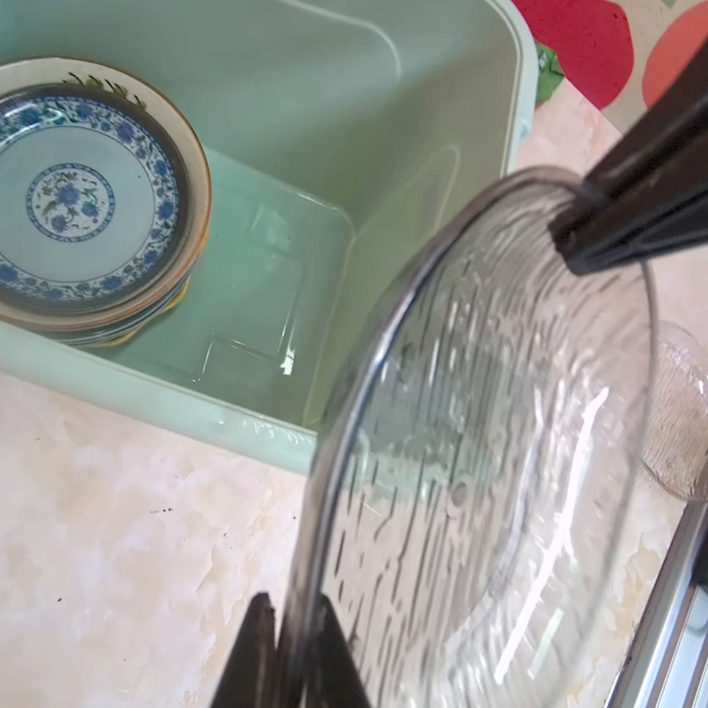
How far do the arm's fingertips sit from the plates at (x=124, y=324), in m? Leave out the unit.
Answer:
0.238
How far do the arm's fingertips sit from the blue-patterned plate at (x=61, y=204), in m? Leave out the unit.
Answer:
0.299
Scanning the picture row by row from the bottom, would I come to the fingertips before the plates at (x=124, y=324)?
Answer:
yes
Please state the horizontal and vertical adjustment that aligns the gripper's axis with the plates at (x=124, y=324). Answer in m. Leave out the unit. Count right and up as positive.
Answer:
-0.099, -0.039
